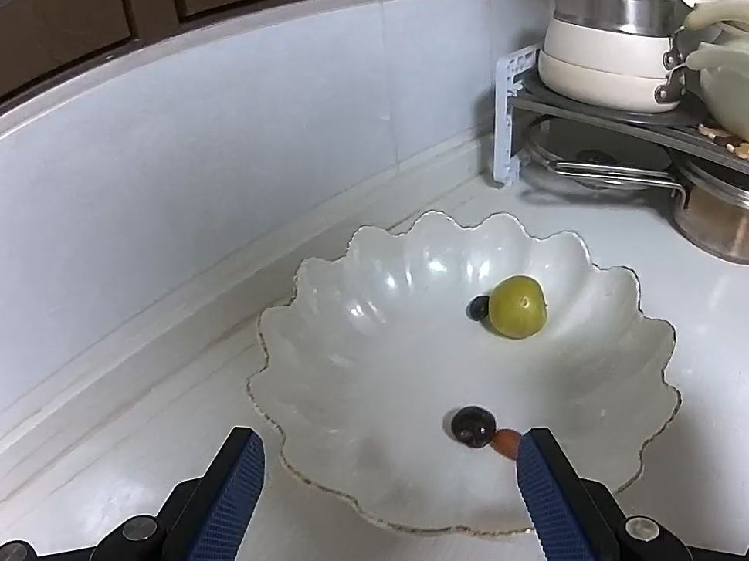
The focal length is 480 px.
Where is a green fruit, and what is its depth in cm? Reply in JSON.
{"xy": [516, 306], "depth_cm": 34.9}
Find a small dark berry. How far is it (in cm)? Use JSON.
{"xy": [476, 309], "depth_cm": 38.9}
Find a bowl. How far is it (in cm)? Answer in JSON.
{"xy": [458, 375], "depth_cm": 35.3}
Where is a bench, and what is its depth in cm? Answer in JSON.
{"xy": [727, 484], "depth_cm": 25.9}
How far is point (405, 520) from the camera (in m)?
0.22
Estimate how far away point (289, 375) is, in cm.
31.5
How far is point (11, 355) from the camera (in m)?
0.28
